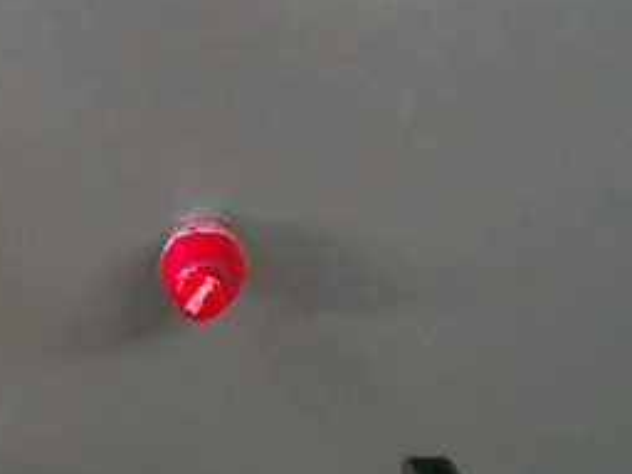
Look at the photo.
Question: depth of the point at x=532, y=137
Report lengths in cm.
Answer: 69.2 cm

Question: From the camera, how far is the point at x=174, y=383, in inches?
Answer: 27.0 in

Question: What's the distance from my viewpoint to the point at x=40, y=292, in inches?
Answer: 26.2 in

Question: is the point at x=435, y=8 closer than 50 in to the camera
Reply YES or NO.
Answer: YES

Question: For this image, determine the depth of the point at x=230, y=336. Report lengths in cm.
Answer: 68.5 cm

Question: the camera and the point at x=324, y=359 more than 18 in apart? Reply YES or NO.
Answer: YES

